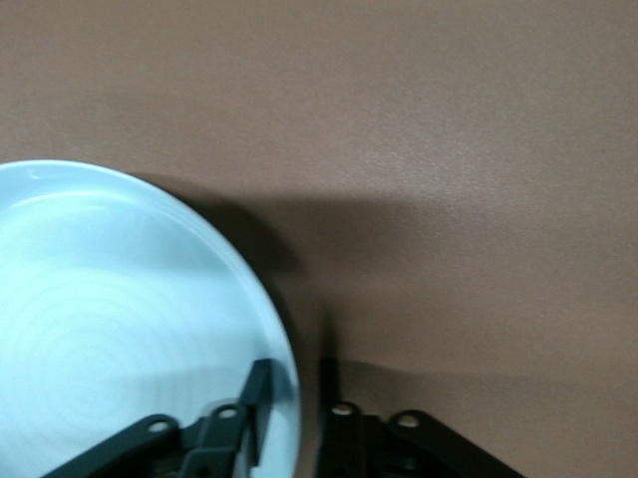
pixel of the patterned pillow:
not in frame
the spot at column 350, row 312 / the plate @ column 120, row 329 distance:
91 mm
